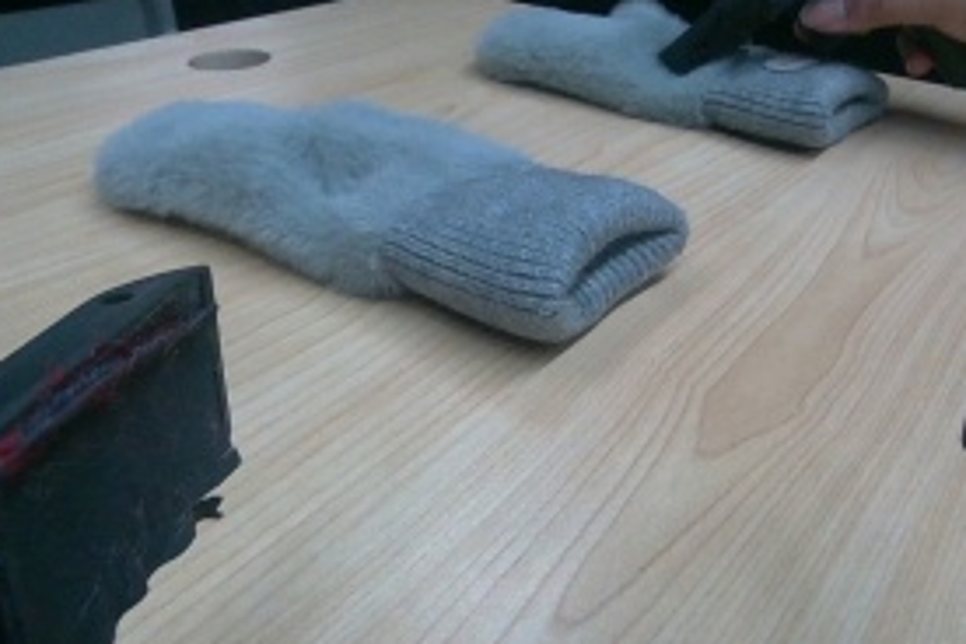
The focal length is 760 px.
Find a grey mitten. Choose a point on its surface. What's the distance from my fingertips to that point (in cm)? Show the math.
Where the fingertips would meet: at (590, 324), depth ≈ 11.4 cm
Grey mitten: at (785, 99), depth ≈ 36.1 cm
Forward = object depth − fingertip depth = 36.1 − 11.4 = 24.7 cm
Right of the fingertips ≈ 11.4 cm
Down from the fingertips ≈ -9.0 cm
Distance = √(forward² + right² + down²) = √(24.7² + 11.4² + (-9.0)²) = 28.7 cm
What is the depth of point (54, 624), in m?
0.061
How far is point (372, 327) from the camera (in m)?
0.230
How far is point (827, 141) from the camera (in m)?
0.361
